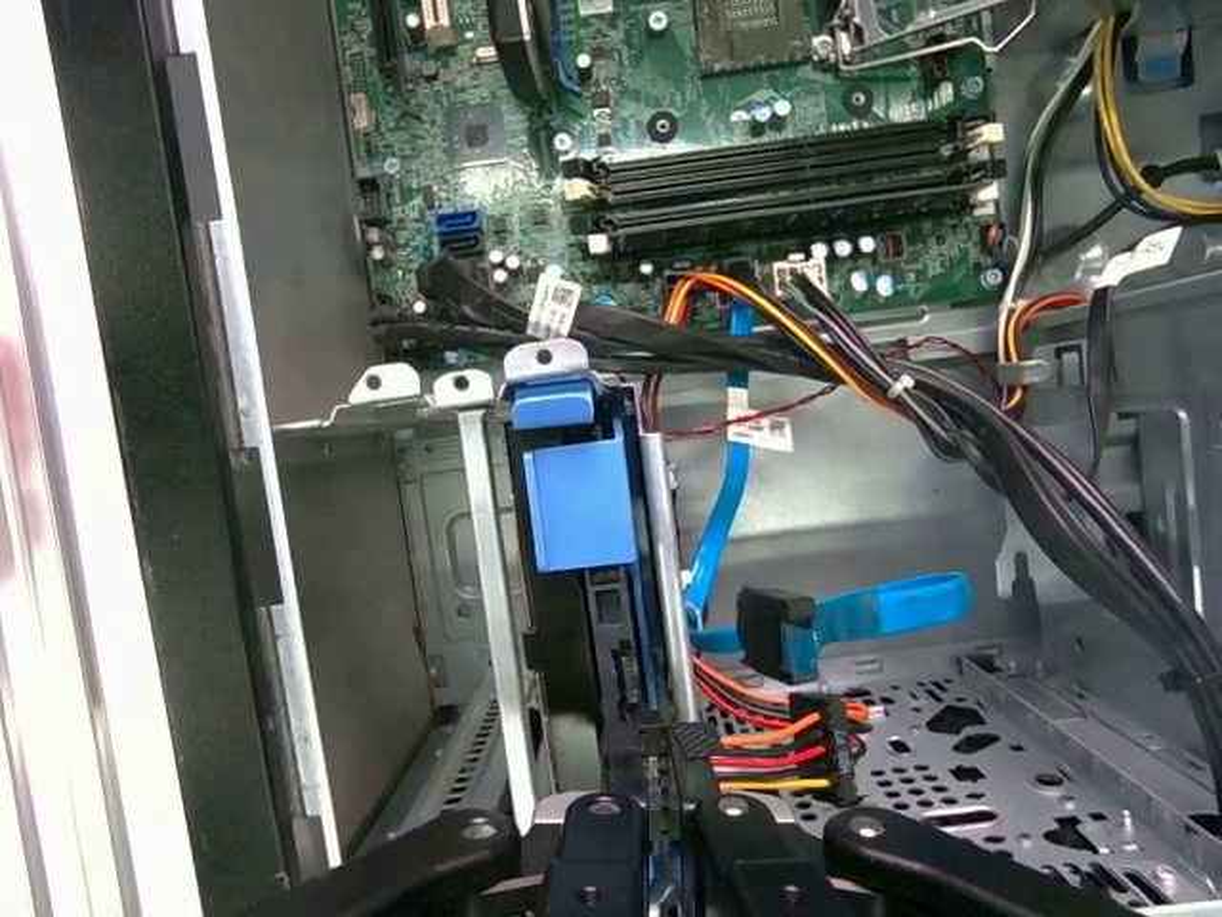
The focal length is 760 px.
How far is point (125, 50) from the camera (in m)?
0.138
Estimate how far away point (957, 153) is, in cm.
27.8
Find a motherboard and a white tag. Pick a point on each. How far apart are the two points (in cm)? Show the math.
Motherboard: pixel (621, 144), depth ≈ 29.0 cm
White tag: pixel (558, 297), depth ≈ 22.3 cm
Offset across the image ≈ 7.6 cm
Depth offset = 29.0 − 22.3 = 6.7 cm
Straight-line distance = √(offset across the image² + depth offset²) = √(7.6² + 6.7²) = 10.1 cm
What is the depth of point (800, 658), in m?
0.124
